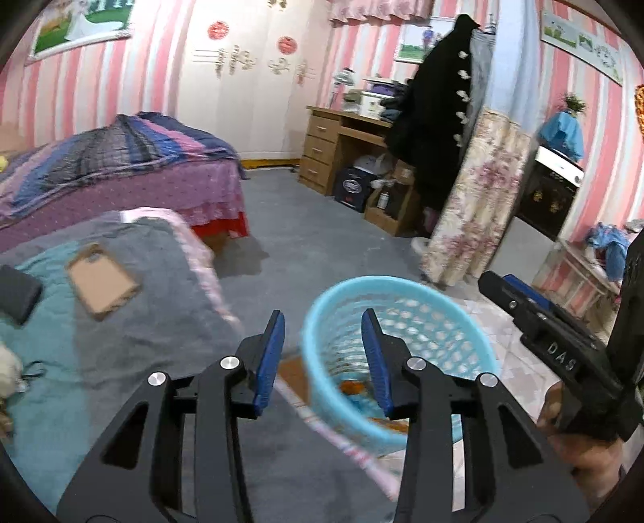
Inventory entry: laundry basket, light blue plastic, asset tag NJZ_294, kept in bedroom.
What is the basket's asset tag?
NJZ_294
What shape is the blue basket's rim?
The basket's rim is round.
In terms of distance to the camera, which is greater: the wooden desk near (341,149) or pixel (176,257)?
the wooden desk near (341,149)
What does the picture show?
It shows a bedroom with pink striped walls, beds, a wooden desk and a light blue basket, seen past black gripper jaws with blue tips.
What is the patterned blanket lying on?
The patterned blanket is lying on a bed.
